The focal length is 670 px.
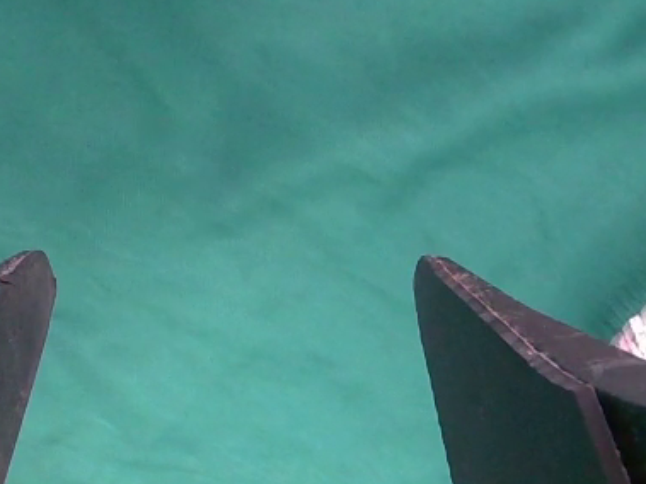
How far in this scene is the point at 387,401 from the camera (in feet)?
0.977

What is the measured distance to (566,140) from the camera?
0.869ft

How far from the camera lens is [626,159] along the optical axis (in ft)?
0.895

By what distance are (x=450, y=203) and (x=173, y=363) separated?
0.421 ft

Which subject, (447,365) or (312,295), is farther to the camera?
(312,295)

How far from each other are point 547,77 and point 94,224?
17.7 centimetres

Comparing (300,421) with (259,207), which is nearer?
(259,207)

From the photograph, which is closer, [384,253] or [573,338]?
[573,338]

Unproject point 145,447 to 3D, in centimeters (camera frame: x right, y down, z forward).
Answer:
(-7.6, 8.7, 28.5)

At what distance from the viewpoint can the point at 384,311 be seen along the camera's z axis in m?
0.280

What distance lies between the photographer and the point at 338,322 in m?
0.278

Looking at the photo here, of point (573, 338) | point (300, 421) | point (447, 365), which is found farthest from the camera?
point (300, 421)

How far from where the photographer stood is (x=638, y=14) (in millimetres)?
250

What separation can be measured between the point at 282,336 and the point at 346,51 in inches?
4.57

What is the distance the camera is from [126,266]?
25.2cm

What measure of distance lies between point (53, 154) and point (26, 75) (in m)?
0.029

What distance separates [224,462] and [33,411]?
0.084 meters

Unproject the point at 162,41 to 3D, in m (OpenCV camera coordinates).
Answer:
(-0.055, -0.069, 0.222)

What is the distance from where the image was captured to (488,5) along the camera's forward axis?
238mm

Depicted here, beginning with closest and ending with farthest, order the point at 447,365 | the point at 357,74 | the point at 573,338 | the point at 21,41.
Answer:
1. the point at 573,338
2. the point at 447,365
3. the point at 21,41
4. the point at 357,74

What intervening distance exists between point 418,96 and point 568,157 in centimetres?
6.7

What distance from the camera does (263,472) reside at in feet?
0.989

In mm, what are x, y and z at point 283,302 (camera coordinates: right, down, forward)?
(-16, 24, 270)
